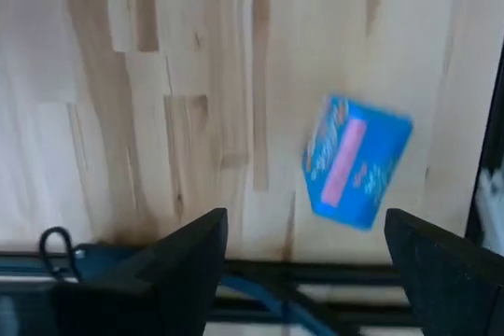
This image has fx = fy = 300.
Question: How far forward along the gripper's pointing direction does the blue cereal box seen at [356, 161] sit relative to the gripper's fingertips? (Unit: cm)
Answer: Approx. 7.4 cm.

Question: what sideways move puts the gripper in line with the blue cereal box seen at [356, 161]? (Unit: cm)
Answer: Estimate: 3.3 cm right.

